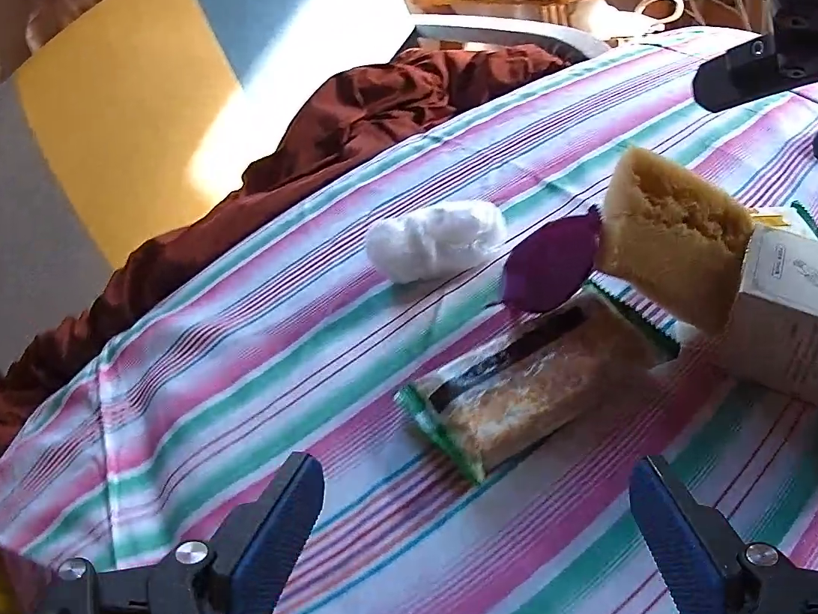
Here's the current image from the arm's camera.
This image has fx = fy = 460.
In order to be centred horizontally, the yellow sponge would have to be shifted to the left.
To bring the purple wrapper to the horizontal middle of the image, push it to the left.
The side of the image the white crumpled wad must move toward to reach the yellow sponge is the right.
